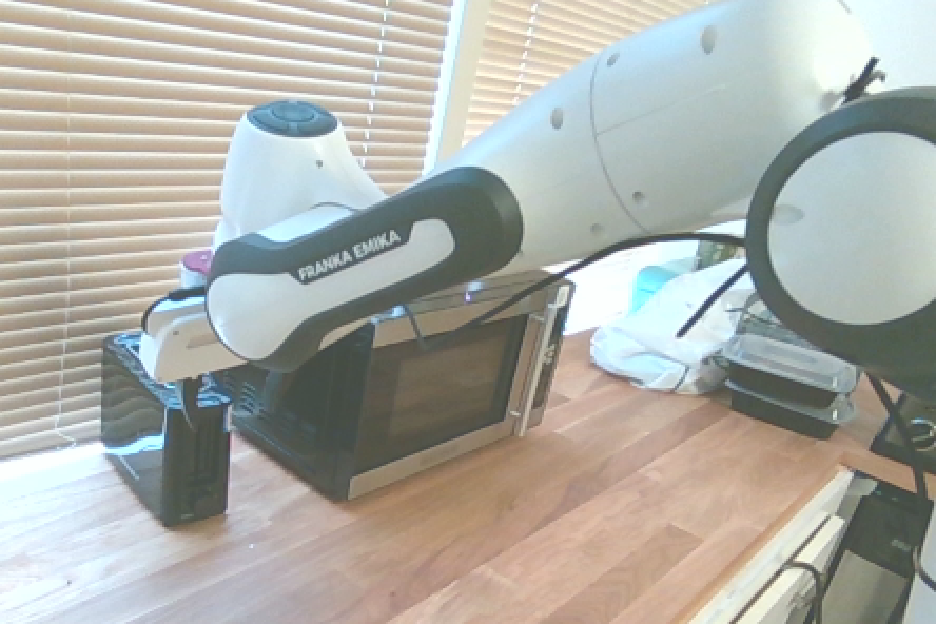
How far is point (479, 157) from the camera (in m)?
0.462
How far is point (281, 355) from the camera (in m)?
0.575
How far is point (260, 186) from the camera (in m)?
0.629
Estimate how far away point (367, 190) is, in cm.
62.9
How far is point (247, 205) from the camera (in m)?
0.643
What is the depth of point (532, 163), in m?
0.451
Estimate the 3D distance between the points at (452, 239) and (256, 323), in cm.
15.9
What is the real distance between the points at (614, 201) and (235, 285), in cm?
25.1
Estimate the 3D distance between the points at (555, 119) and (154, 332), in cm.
39.9
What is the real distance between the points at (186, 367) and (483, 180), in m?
0.384
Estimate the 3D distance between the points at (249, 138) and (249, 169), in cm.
2.2
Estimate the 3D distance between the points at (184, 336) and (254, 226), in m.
0.124
